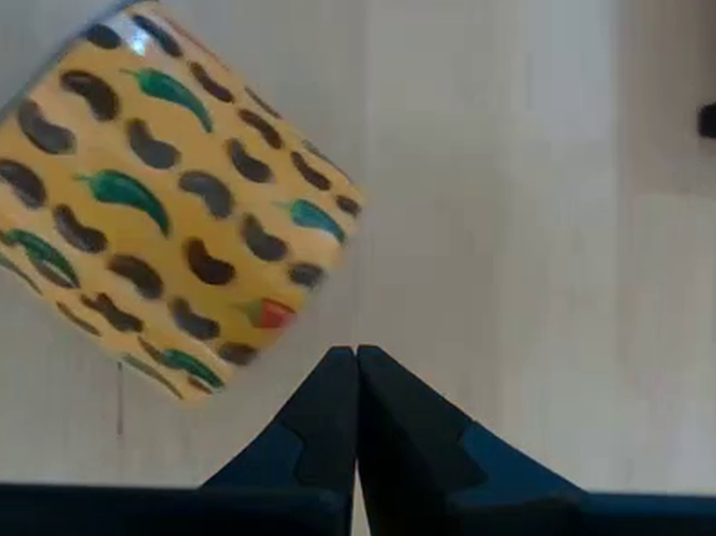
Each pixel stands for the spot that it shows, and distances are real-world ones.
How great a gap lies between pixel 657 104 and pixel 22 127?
211 mm

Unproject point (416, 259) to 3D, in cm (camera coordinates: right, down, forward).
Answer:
(1.7, -0.2, 18.1)

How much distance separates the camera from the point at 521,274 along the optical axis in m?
0.195

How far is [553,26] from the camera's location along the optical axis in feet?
0.674

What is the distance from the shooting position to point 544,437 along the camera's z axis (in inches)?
7.69

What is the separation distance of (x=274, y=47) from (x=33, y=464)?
0.130m

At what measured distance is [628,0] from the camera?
218 mm

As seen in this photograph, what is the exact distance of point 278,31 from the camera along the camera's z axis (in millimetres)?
168

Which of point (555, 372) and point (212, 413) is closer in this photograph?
point (212, 413)

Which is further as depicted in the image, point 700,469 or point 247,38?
point 700,469

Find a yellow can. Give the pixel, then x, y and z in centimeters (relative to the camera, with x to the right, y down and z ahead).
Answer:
(154, 225), at (-3.4, -0.7, 9.4)

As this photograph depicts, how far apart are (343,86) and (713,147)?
146 mm

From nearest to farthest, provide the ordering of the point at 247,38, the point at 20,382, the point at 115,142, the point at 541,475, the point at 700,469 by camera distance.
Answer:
the point at 541,475 → the point at 115,142 → the point at 20,382 → the point at 247,38 → the point at 700,469

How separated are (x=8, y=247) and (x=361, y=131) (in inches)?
4.28

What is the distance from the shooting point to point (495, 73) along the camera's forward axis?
195mm

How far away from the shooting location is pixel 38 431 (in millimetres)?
139

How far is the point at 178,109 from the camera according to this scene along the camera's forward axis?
9.6cm

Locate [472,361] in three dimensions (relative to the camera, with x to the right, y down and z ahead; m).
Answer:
(0.035, 0.029, 0.187)
